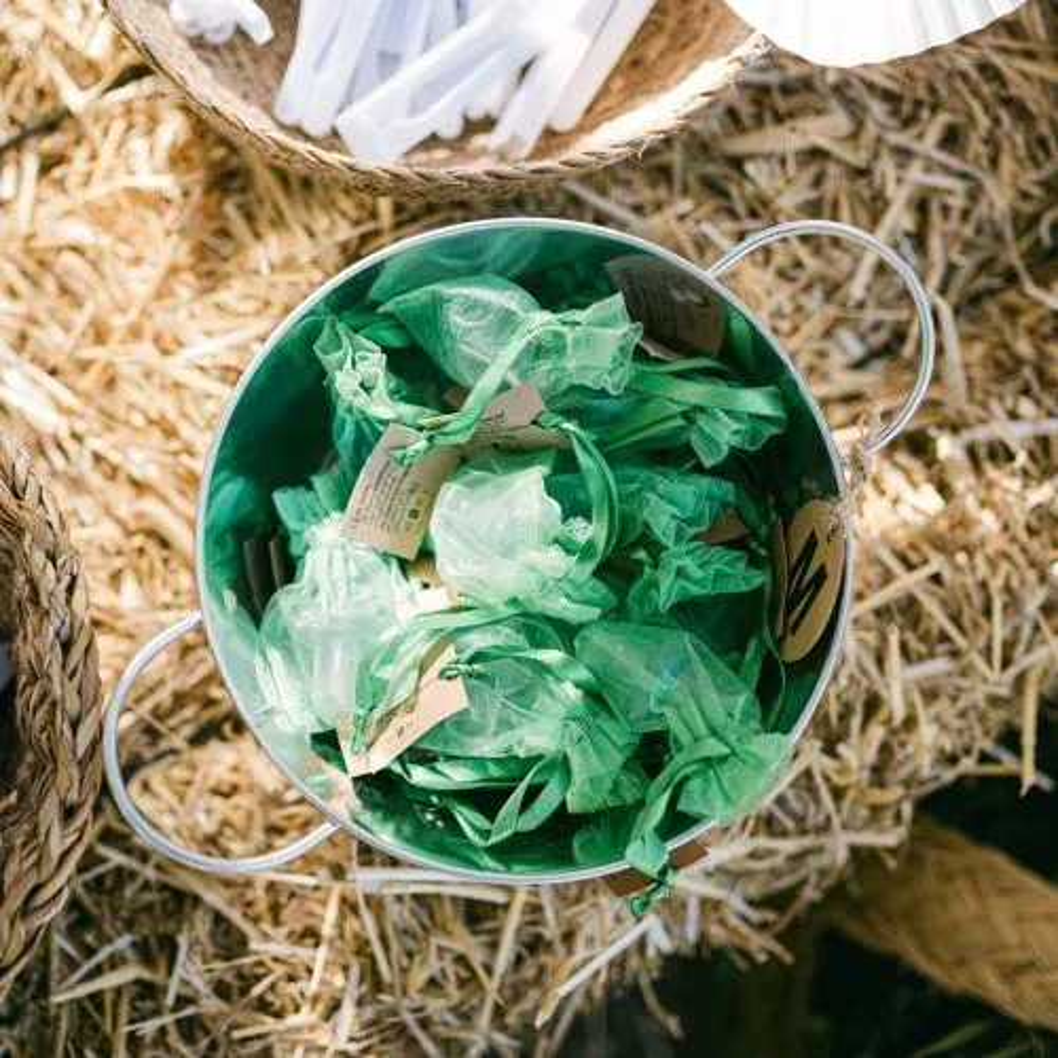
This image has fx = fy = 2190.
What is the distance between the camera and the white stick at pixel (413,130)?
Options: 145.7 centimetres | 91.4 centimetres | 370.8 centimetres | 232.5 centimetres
91.4 centimetres

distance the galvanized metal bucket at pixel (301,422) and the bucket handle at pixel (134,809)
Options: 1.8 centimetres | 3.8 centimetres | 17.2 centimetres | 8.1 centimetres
17.2 centimetres

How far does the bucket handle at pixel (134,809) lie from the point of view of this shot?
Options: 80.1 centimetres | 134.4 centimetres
80.1 centimetres

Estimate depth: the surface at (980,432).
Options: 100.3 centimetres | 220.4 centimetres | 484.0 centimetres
100.3 centimetres

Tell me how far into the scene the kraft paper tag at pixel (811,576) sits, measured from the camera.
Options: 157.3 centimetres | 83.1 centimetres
83.1 centimetres

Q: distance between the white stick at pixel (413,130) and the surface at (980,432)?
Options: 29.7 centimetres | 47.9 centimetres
29.7 centimetres

